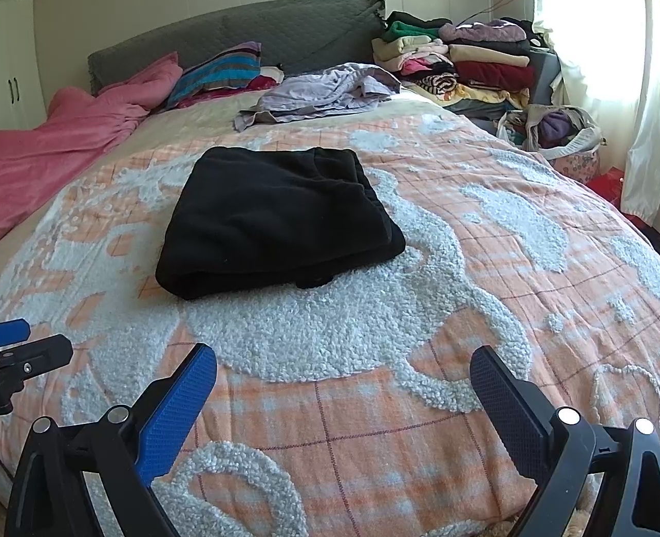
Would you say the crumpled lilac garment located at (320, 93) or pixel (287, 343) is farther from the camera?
The crumpled lilac garment located at (320, 93)

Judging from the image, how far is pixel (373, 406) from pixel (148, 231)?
347 mm

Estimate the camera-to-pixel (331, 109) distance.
806 mm

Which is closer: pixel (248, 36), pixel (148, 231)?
Pixel (148, 231)

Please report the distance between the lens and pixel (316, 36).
1651 mm

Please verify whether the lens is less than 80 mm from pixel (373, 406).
No

